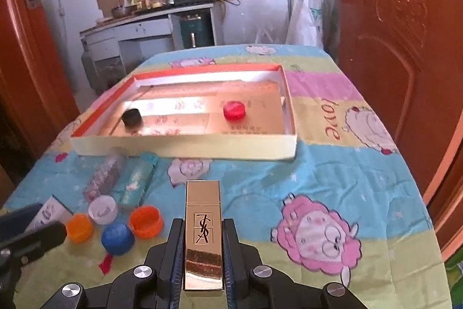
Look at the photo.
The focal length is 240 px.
- I'm trying to figure out if the slim gold metallic lipstick case or the black cap located at (131, 118) is closer to the camera. Which?
- The slim gold metallic lipstick case is nearer the lens.
- Judging by the image, how wide do you think the slim gold metallic lipstick case is in meters?
- Around 0.017 metres, I'd say.
